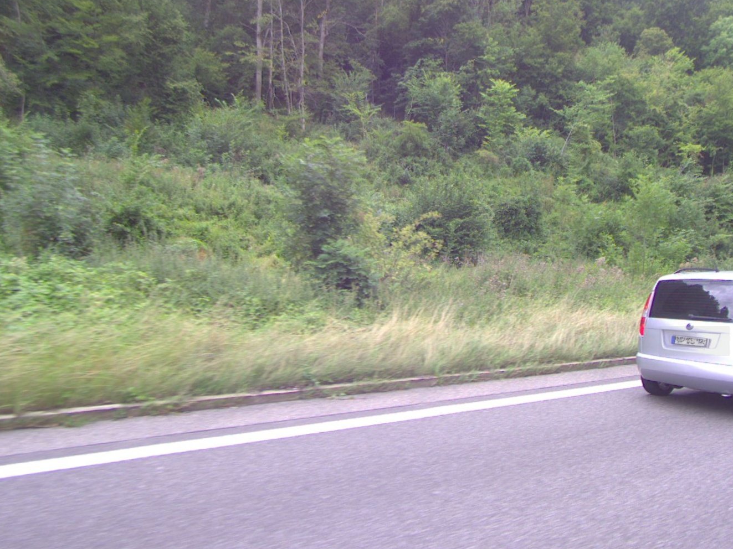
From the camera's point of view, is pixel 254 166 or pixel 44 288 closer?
pixel 44 288

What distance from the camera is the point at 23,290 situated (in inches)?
322

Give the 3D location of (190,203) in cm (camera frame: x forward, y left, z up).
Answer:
(2434, 780, 303)

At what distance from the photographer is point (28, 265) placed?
9.93 metres

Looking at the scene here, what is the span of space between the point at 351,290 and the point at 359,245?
198cm

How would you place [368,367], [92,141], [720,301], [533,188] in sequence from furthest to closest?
[533,188]
[92,141]
[368,367]
[720,301]

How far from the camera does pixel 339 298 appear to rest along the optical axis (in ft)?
35.1

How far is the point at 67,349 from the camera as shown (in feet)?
21.1

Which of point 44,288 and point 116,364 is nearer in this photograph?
point 116,364

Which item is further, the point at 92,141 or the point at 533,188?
the point at 533,188

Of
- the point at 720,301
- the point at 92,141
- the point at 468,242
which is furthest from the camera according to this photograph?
the point at 92,141

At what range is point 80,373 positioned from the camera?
5928mm

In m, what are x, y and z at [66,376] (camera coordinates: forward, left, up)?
(5.86, 3.21, -1.04)

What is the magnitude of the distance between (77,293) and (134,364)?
322 cm

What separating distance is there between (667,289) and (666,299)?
103 mm

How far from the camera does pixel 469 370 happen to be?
8.10m

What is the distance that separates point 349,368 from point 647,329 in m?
3.60

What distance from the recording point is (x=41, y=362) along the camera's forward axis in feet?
18.9

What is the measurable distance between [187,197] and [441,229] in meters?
12.2

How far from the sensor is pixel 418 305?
11.5m

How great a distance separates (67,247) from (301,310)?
19.4 feet

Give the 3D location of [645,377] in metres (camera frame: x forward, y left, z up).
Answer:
(5.43, -2.80, -0.99)

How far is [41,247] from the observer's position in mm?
11978
